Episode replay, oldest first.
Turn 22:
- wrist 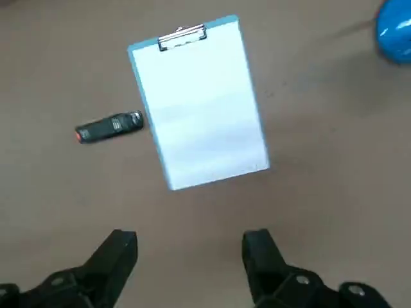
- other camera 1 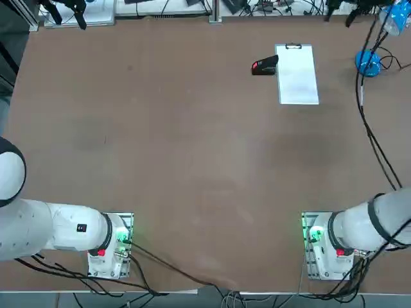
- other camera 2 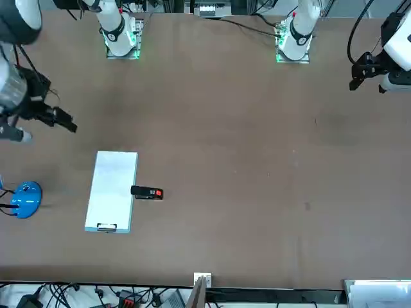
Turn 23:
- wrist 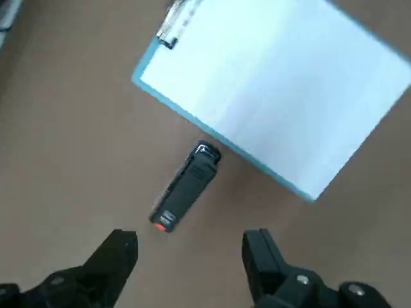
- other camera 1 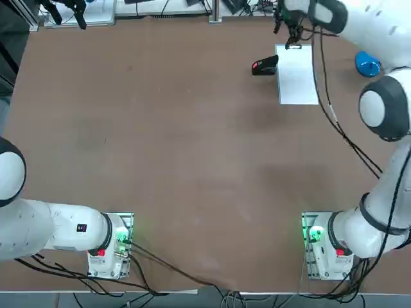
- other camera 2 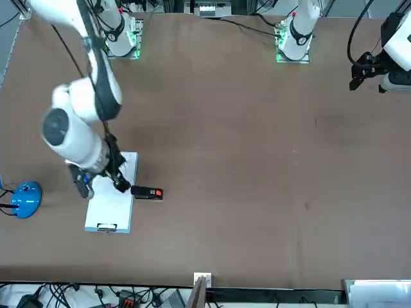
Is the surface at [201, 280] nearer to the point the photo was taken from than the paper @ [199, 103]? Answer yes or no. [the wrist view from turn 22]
no

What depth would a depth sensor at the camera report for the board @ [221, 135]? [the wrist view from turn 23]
It's roughly 0.343 metres from the lens.

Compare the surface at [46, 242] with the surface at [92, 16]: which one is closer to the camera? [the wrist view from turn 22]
The surface at [92, 16] is the nearer one.

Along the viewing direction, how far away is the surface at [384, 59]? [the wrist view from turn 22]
The camera is 0.471 metres from the surface at [384, 59].

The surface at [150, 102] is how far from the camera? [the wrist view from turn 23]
That's 0.339 metres.

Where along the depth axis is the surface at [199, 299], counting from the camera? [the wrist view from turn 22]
The depth is 0.599 metres.

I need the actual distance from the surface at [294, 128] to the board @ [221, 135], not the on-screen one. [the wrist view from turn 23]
It's about 0.099 metres.

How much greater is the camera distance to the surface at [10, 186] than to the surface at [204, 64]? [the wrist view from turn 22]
About 0.074 metres.

